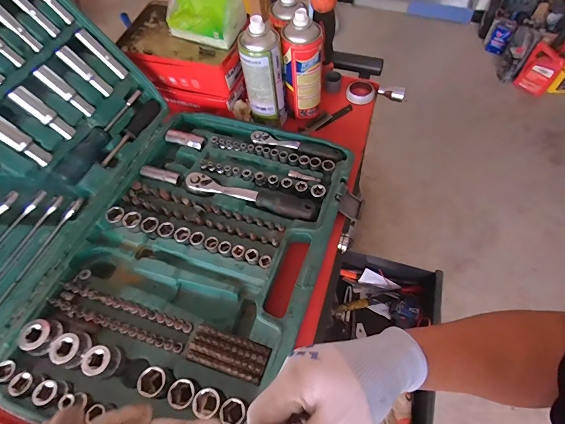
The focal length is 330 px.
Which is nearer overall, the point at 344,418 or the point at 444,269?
the point at 344,418

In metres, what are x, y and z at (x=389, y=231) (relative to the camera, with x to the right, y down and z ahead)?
(0.541, 0.096, 1.642)

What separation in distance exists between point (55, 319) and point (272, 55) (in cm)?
45.6

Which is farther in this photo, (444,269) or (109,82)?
(444,269)

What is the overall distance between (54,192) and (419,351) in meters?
0.511

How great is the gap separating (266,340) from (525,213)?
1.883 meters

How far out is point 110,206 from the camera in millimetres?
498

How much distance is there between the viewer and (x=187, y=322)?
419mm

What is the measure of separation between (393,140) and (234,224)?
5.290 ft

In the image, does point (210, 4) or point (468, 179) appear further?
point (468, 179)

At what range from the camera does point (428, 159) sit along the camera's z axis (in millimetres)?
1856

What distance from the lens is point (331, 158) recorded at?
51.7cm

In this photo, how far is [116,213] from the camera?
495mm

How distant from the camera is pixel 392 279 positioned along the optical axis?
1240 mm

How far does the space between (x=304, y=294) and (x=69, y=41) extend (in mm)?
480

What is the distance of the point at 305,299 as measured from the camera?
1.328 feet

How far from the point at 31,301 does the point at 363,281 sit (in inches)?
41.59

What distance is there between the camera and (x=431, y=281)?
1168 mm

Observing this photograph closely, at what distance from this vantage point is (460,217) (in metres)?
1.665

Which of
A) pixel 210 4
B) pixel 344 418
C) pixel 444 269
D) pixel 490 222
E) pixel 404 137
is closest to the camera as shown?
pixel 344 418

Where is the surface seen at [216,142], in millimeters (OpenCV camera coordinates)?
(-106, -114, 557)

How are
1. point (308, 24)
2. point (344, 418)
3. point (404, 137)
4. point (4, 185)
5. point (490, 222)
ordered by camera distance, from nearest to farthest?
point (344, 418) < point (4, 185) < point (308, 24) < point (490, 222) < point (404, 137)

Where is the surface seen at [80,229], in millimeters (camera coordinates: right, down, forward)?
(-275, 25, 481)
